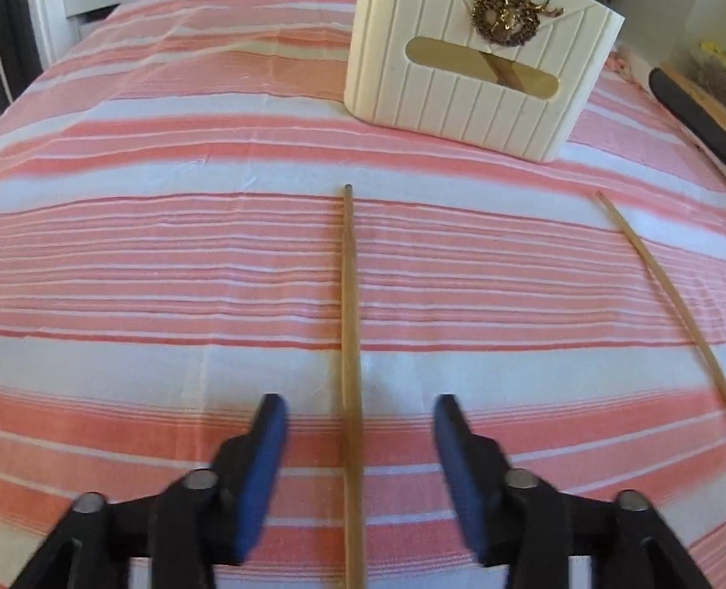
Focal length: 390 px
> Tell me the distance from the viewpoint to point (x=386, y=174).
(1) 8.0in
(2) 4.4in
(1) 8.0in
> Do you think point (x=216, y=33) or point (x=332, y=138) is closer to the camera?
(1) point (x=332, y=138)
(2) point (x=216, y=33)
(1) point (x=332, y=138)
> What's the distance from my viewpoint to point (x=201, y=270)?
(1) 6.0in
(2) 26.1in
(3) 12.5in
(1) 6.0in
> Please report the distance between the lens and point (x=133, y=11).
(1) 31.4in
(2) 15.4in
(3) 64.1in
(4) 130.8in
(2) 15.4in
